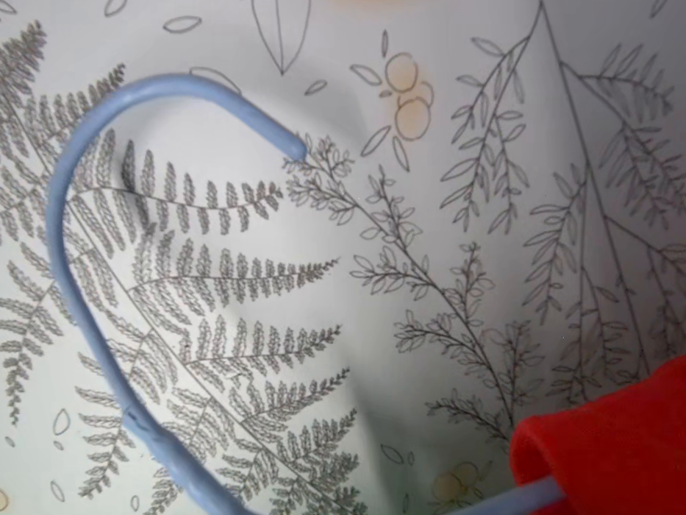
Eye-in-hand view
(1) How distant is point 595,302 from point 551,58? Give it in centimeters. Digits only.
Solution: 6.4
(2) How distant is point 37,148 from point 659,15? Give it in centimeters. Digits only.
Solution: 15.9
(3) How distant is point 76,485 from point 348,71? Give it in centimeters. Digits only.
Solution: 13.6
